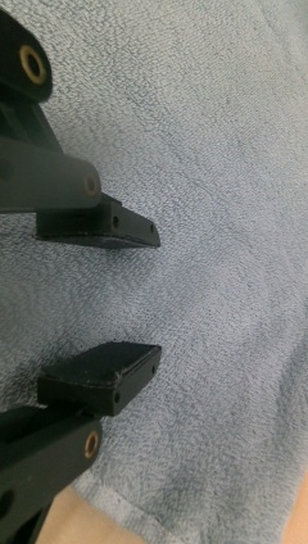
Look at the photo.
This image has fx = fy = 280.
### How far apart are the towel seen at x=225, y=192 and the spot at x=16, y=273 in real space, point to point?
4.2 inches.

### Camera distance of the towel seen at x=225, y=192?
5.7 inches.

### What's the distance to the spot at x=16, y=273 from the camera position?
3.5 inches.

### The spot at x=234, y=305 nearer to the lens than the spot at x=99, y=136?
No.

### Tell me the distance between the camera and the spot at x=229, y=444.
4.9 inches.

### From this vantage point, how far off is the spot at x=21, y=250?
3.5 inches.

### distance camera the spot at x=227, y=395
5.0 inches.

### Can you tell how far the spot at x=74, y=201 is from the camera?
2.5 inches.

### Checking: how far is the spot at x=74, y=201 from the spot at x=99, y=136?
2.1 inches.

